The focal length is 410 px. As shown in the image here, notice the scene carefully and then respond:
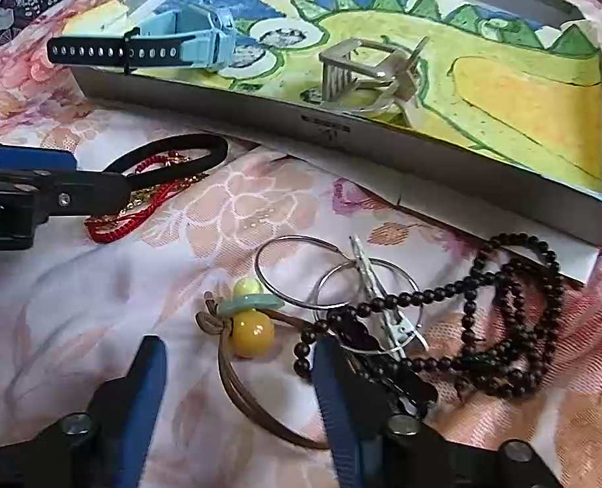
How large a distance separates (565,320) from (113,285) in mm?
197

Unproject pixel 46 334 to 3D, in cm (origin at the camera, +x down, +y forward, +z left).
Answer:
(3.8, 13.9, 10.2)

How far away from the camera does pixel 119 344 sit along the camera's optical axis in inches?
5.61

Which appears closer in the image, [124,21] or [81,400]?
[81,400]

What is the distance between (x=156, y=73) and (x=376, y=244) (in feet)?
0.51

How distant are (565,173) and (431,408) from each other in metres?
0.15

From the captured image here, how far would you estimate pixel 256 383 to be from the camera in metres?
0.14

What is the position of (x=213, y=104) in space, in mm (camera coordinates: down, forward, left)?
(-73, 201, 44)

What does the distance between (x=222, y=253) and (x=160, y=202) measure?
0.144 ft

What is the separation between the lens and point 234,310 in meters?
0.15

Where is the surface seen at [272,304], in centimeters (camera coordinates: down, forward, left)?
(2.2, 15.1, 1.0)

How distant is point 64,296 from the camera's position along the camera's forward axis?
149mm

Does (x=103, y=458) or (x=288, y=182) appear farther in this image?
(x=288, y=182)

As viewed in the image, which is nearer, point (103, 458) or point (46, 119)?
point (103, 458)

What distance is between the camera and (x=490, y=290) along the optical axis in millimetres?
172

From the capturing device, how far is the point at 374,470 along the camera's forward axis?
0.235ft

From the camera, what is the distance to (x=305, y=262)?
0.17 metres

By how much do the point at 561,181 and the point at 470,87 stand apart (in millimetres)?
110

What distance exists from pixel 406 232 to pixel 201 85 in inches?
4.87

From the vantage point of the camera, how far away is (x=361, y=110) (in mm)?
186

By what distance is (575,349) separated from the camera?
0.453 ft

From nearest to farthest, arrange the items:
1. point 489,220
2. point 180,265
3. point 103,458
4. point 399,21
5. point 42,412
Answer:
point 103,458 < point 42,412 < point 180,265 < point 489,220 < point 399,21

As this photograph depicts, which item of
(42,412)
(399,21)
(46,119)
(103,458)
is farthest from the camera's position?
(399,21)
